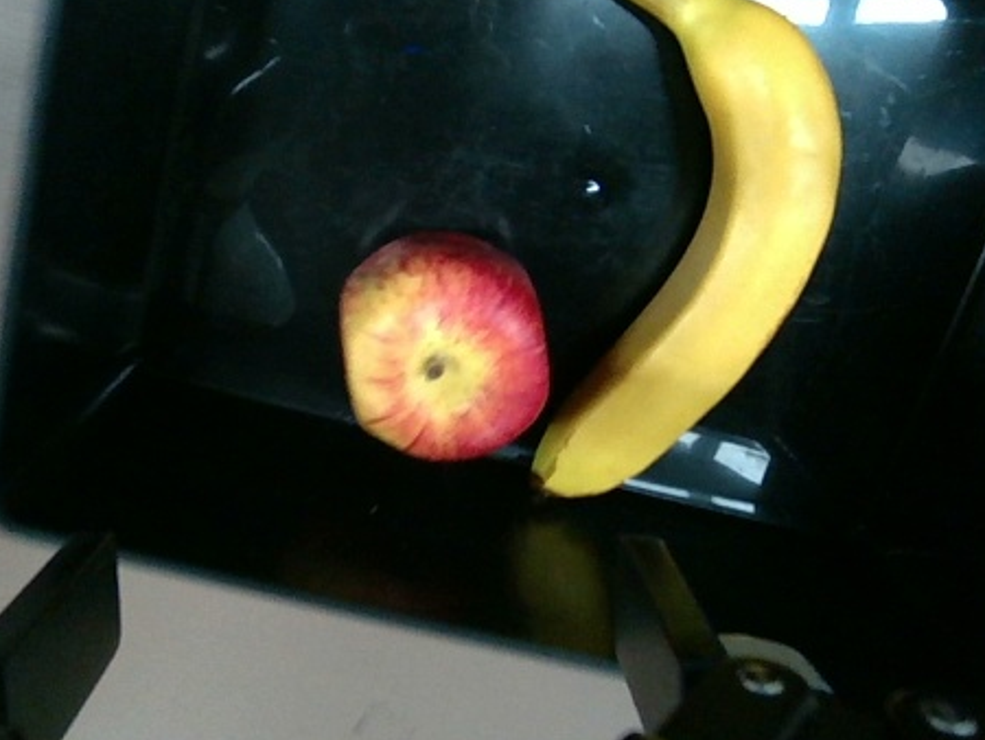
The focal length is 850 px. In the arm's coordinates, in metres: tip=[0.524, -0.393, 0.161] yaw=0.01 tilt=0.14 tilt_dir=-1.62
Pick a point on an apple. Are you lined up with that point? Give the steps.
Apple: pixel (441, 347)
Spot straight below the gripper: (389, 393)
Offset right in the picture: about 0.016 m
Offset up in the picture: about 0.015 m
Picture right, in the arm's axes = (cos(yaw), sin(yaw)) = (cos(0.01), sin(0.01)) = (1.000, 0.010)
Picture up, in the arm's axes = (-sin(yaw), cos(yaw)) = (-0.010, 1.000)
Move = offset right * picture right + offset up * picture up = 0.016 * (1.000, 0.010) + 0.015 * (-0.010, 1.000) = (0.016, 0.015) m
Target = tip + move = (0.524, -0.393) + (0.016, 0.015) = (0.540, -0.378) m
Length of the move = sqrt(0.016^2 + 0.015^2) = 0.022 m
Lined up (within 0.02 m)? 0.022 >= 0.02, so no
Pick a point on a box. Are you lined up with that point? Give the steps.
Box: pixel (110, 165)
Spot straight below the gripper: (389, 393)
Offset right in the picture: about -0.084 m
Offset up in the picture: about 0.069 m
Picture right, in the arm's axes = (cos(yaw), sin(yaw)) = (cos(0.01), sin(0.01)) = (1.000, 0.010)
Picture up, in the arm's axes = (-sin(yaw), cos(yaw)) = (-0.010, 1.000)
Move = offset right * picture right + offset up * picture up = -0.084 * (1.000, 0.010) + 0.069 * (-0.010, 1.000) = (-0.085, 0.068) m
Target = tip + move = (0.524, -0.393) + (-0.085, 0.068) = (0.439, -0.325) m
Length of the move = sqrt((-0.085)^2 + 0.068^2) = 0.109 m
Lined up (within 0.02 m)? 0.109 >= 0.02, so no
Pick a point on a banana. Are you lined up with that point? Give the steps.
Banana: pixel (732, 241)
Spot straight below the gripper: (389, 393)
Offset right in the picture: about 0.112 m
Offset up in the picture: about 0.039 m
Picture right, in the arm's axes = (cos(yaw), sin(yaw)) = (cos(0.01), sin(0.01)) = (1.000, 0.010)
Picture up, in the arm's axes = (-sin(yaw), cos(yaw)) = (-0.010, 1.000)
Move = offset right * picture right + offset up * picture up = 0.112 * (1.000, 0.010) + 0.039 * (-0.010, 1.000) = (0.112, 0.040) m
Target = tip + move = (0.524, -0.393) + (0.112, 0.040) = (0.636, -0.353) m
Length of the move = sqrt(0.112^2 + 0.040^2) = 0.119 m
Lined up (within 0.02 m)? 0.119 >= 0.02, so no
